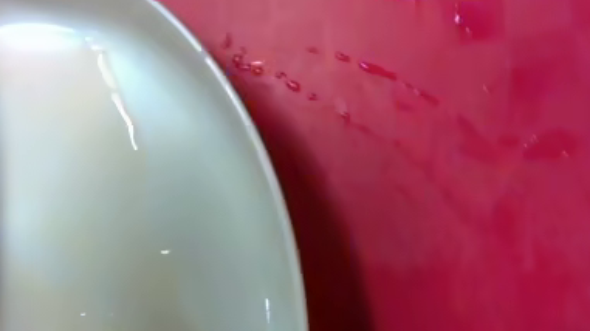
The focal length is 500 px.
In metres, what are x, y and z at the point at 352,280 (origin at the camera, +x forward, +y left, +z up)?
(0.107, -0.012, -0.025)

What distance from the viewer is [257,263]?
0.347 ft

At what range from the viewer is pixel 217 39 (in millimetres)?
123

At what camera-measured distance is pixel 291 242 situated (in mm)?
102

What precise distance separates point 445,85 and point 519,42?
0.017 meters

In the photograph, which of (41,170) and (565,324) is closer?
(565,324)

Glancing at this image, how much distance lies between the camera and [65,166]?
128mm

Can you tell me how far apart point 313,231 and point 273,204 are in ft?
0.042

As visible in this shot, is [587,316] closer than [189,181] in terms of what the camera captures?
Yes

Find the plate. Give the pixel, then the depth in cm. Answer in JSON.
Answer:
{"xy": [37, 243], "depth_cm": 12.8}

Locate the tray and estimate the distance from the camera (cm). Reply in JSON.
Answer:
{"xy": [548, 181], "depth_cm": 9.8}

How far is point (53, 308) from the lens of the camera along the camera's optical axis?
0.124 m

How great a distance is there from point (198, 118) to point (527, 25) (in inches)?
2.87

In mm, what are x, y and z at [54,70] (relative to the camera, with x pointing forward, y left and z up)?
(131, 63, 25)

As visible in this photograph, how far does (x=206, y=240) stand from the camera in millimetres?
112

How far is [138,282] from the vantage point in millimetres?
118

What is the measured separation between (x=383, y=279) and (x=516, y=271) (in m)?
0.026

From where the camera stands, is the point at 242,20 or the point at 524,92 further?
the point at 242,20

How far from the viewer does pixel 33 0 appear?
131 millimetres
